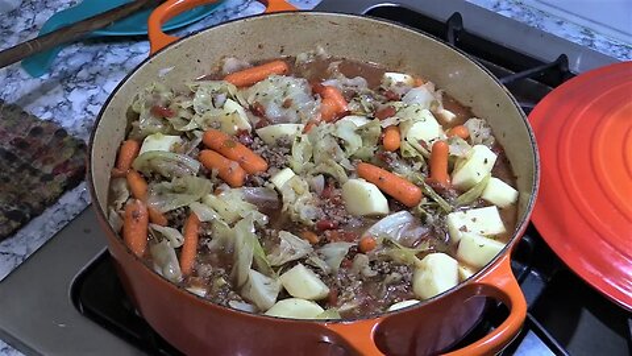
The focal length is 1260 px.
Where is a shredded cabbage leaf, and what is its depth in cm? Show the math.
Position in the image: (285, 99)
Endpoints: (246, 90), (319, 107)
Apparent size = sqrt((319 - 246)**2 + (107 - 90)**2) = 75 px
Physical size ~ 5.7 cm
Depth = focal length * physical size / apparent size = 1260 * 5.7 / 75 = 95.8 cm
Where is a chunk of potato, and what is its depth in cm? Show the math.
Position in the image: (295, 309)
Endpoints: (269, 309), (324, 310)
Apparent size = sqrt((324 - 269)**2 + (310 - 309)**2) = 55 px
Physical size ~ 3.5 cm
Depth = focal length * physical size / apparent size = 1260 * 3.5 / 55 = 80.2 cm
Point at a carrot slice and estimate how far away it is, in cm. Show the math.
Position in the image: (257, 73)
Endpoints: (224, 79), (287, 65)
Apparent size = sqrt((287 - 224)**2 + (79 - 65)**2) = 65 px
Physical size ~ 5.1 cm
Depth = focal length * physical size / apparent size = 1260 * 5.1 / 65 = 98.9 cm
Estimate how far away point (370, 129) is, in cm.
93.7
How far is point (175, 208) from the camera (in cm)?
86.7
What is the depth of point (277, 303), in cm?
79.7
